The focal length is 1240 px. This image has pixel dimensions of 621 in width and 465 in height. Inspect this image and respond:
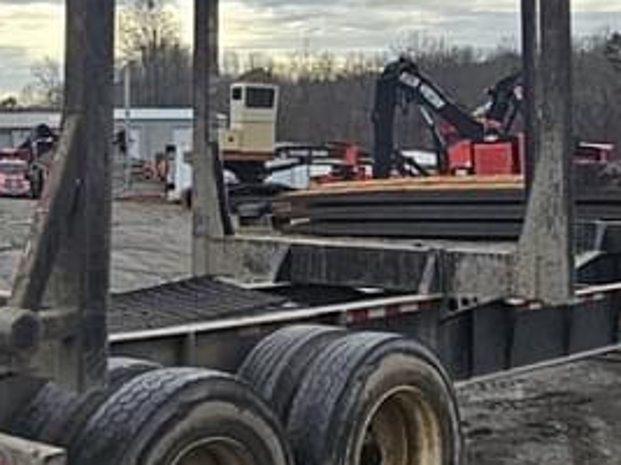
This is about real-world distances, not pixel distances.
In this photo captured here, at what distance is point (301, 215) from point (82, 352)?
580 centimetres

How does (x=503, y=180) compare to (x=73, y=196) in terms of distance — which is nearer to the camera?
(x=73, y=196)

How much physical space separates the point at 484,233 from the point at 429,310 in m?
2.38

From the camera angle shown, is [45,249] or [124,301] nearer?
[45,249]

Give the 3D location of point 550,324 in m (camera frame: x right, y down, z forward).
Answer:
(1.23, 0.47, 6.54)

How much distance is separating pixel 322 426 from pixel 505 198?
401 cm

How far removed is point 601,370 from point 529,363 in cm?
350

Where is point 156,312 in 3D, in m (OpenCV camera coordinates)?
(-0.68, 0.36, 5.43)

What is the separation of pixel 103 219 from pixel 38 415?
694mm

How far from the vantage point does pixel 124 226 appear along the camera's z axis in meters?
25.6

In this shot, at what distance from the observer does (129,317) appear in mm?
5288

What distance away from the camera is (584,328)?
6.79m

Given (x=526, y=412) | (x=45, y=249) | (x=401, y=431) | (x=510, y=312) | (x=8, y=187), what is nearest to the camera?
(x=45, y=249)

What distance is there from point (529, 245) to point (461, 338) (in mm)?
578

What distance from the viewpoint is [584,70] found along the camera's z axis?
35.9 meters

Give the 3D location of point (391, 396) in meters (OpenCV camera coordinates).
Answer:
(0.31, 0.63, 4.81)

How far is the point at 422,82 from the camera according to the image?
85.1ft

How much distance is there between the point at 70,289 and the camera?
3.50 metres

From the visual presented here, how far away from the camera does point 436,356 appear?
5.28 m

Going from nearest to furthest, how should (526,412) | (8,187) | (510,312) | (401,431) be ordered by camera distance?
(401,431), (510,312), (526,412), (8,187)

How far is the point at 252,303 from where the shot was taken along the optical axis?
18.9 ft

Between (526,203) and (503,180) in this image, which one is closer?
(526,203)

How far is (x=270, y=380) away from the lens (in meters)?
4.56
